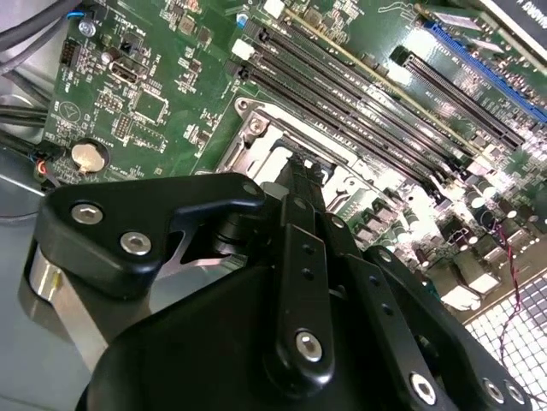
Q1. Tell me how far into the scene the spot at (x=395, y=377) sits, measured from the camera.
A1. Roughly 6.4 cm.

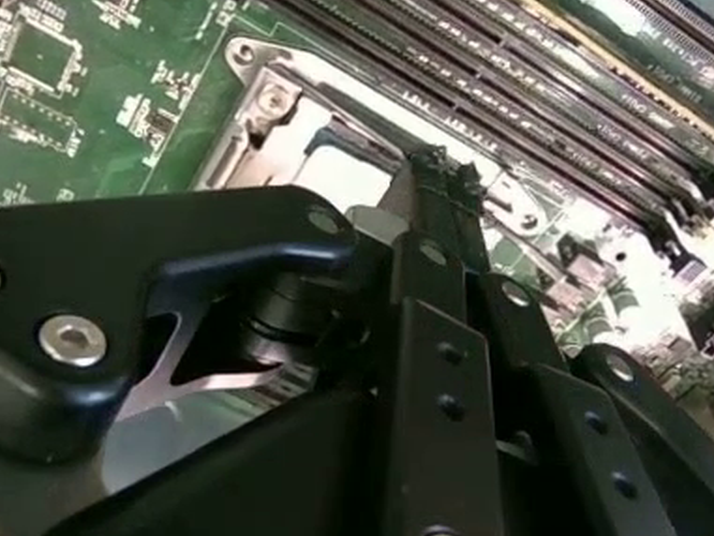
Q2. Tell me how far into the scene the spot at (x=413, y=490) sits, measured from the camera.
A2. Roughly 6.8 cm.

